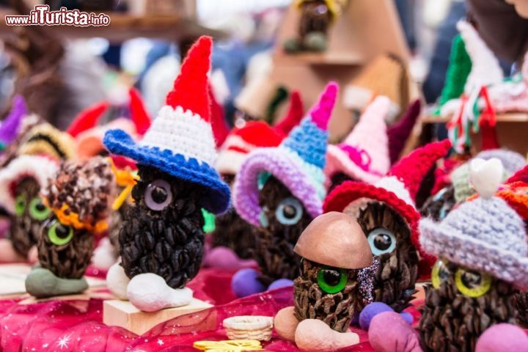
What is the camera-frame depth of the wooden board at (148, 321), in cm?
53.8
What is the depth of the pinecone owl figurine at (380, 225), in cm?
53.3
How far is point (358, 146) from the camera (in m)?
0.64
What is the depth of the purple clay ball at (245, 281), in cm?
61.0
